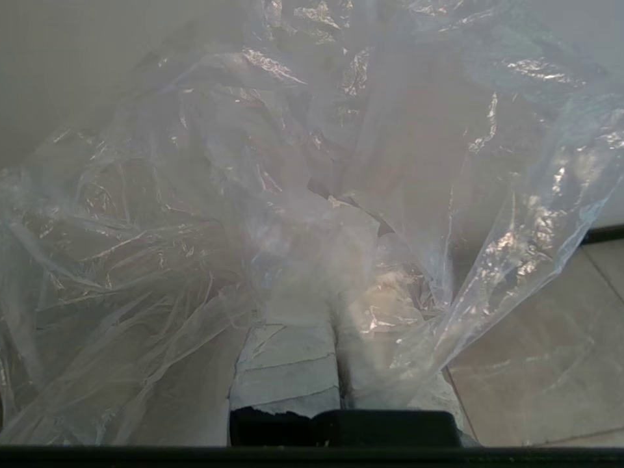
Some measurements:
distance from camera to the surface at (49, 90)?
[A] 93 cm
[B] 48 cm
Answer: [B]
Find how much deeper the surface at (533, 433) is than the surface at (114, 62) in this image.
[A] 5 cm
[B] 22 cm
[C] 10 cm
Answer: [B]
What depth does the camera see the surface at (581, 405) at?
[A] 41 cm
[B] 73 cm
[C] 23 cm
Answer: [B]
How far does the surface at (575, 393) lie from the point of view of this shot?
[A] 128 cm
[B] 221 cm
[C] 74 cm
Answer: [C]
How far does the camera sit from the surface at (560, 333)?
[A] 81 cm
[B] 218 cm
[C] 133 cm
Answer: [A]
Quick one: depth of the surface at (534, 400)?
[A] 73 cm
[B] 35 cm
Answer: [A]
